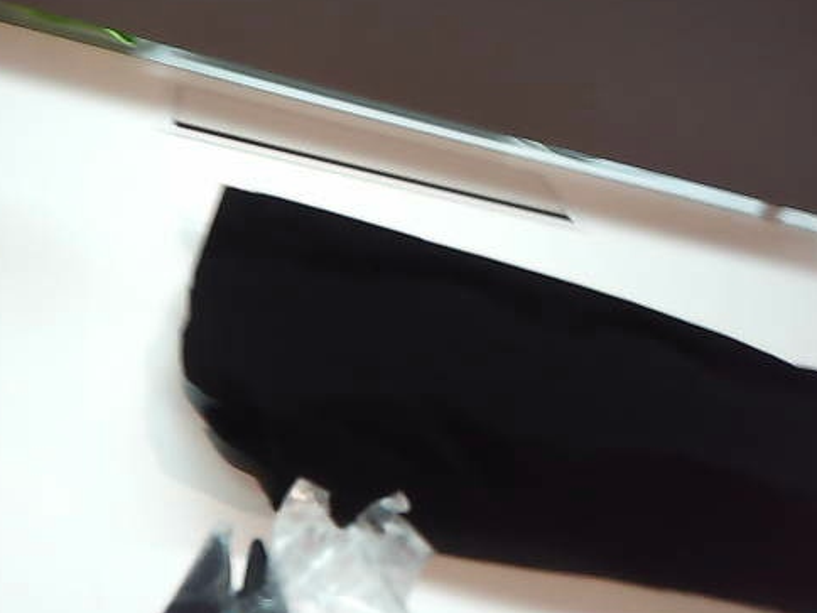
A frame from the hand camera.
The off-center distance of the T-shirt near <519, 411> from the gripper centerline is 12 centimeters right.
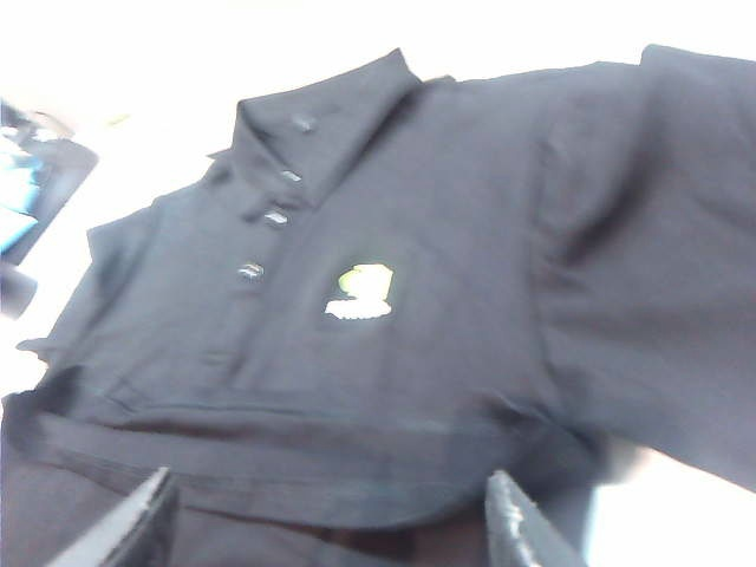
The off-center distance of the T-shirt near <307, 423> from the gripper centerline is 3 centimeters left.
